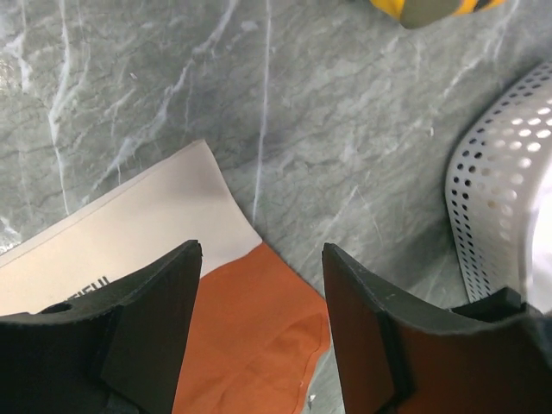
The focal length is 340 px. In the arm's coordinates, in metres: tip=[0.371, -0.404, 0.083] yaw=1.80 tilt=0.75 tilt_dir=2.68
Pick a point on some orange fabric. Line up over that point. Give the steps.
Orange fabric: at (260, 335)
Going straight down, the gripper lands at: (210, 207)
Offset right in the picture ≈ 0.033 m
Offset up in the picture ≈ -0.107 m
Picture right, in the arm's axes = (cos(yaw), sin(yaw)) = (cos(1.80), sin(1.80)) = (-0.227, 0.974)
Picture up, in the arm's axes = (-sin(yaw), cos(yaw)) = (-0.974, -0.227)
Move = offset right · picture right + offset up · picture up = 0.033 · (-0.227, 0.974) + (-0.107) · (-0.974, -0.227) = (0.097, 0.056) m
New position = tip + move = (0.371, -0.404) + (0.097, 0.056) = (0.468, -0.348) m
Distance to move = √(0.097² + 0.056²) = 0.112 m
Lined up to begin with (within 0.02 m)? 0.112 ≥ 0.02, so no
